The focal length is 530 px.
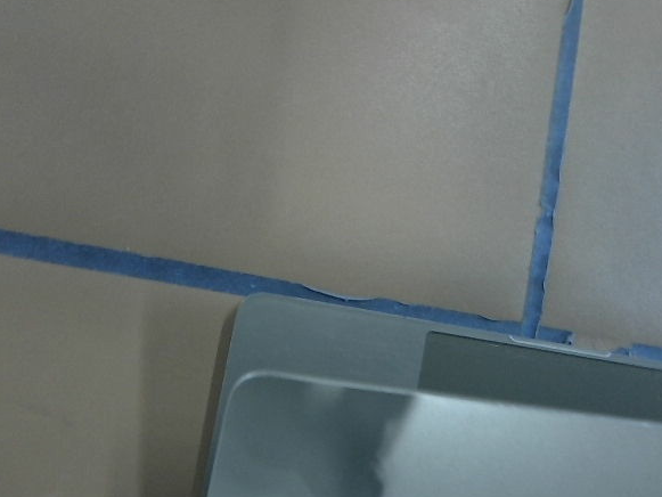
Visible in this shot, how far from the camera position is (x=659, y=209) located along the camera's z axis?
27.4cm

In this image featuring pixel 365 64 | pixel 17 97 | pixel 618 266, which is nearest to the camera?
pixel 17 97

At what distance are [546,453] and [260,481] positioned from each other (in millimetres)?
123

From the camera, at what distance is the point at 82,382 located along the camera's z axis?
0.715 feet

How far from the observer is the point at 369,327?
232 mm

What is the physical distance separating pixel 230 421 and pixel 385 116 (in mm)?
150

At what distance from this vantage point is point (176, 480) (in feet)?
0.73

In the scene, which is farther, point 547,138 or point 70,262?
point 547,138

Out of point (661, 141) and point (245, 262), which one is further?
point (661, 141)

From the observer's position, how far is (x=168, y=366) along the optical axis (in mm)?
224

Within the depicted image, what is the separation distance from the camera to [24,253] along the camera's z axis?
0.708ft

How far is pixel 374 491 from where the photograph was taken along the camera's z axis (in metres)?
0.21

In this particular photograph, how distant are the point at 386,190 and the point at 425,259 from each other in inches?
1.45

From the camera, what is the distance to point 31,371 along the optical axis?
0.21m

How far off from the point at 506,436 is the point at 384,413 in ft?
0.19

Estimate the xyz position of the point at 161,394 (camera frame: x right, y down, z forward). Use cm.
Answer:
(-7.1, 6.2, 22.3)

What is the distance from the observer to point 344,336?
0.23m

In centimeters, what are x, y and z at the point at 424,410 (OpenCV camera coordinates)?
(3.8, 6.6, 21.4)

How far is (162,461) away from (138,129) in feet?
0.46

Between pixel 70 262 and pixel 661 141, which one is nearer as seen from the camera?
pixel 70 262

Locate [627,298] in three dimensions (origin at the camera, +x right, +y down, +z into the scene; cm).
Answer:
(15.2, 2.5, 26.8)

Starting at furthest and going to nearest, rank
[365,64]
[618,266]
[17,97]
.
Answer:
[618,266]
[365,64]
[17,97]

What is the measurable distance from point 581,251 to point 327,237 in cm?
13.0
